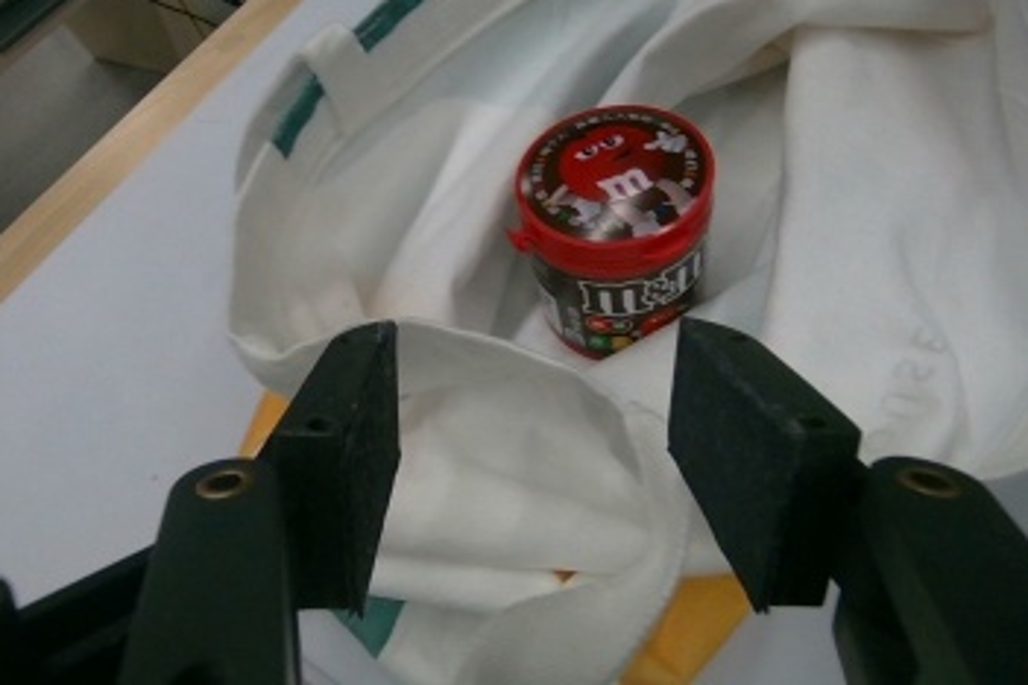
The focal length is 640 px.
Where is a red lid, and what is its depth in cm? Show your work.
Pixel: (616, 171)
Edges: (516, 180), (709, 200)
Size in pixels = sqrt((709 - 516)^2 + (200 - 180)^2) = 194 px
Real size: about 6.2 cm
Distance from the camera = focal length * real size / size in pixels = 640 * 6.2 / 194 = 20.5 cm
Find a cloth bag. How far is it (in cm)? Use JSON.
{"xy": [888, 100], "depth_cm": 23.2}
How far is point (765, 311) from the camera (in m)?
0.197
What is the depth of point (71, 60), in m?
1.827
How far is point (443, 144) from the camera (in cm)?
28.0
